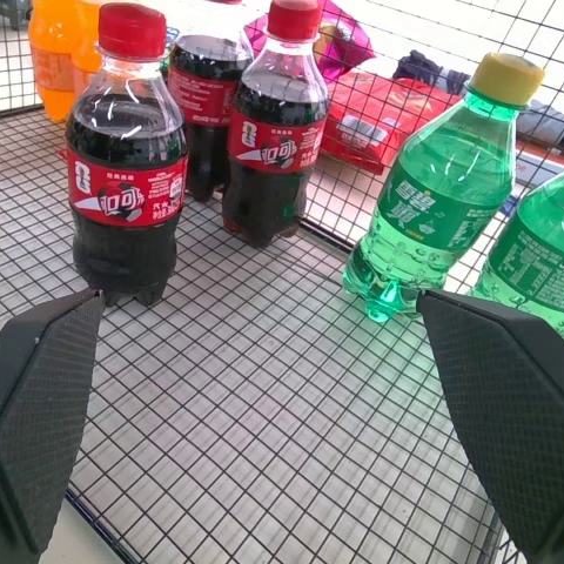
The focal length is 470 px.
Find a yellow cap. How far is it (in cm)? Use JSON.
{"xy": [507, 80], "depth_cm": 21.7}
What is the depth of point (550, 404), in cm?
6.3
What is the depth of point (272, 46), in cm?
27.4
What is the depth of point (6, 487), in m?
0.059
